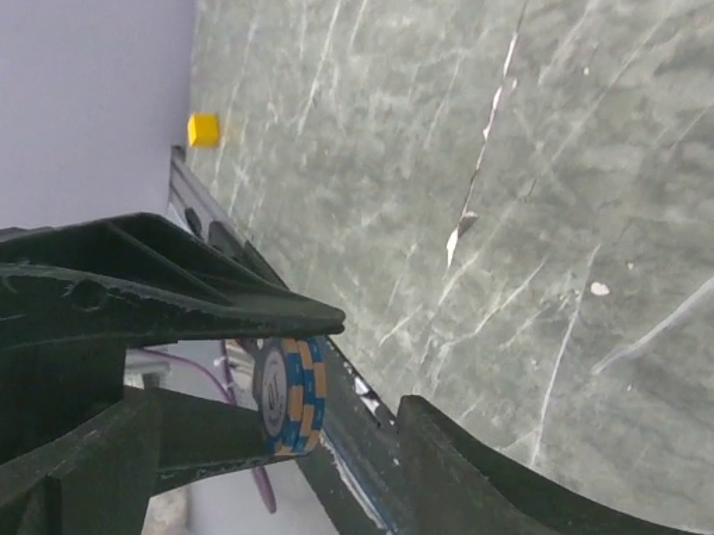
**Question:** Is the poker chip near x=291, y=370 less than 7.4 cm from the gripper's fingertips?
**Answer:** Yes.

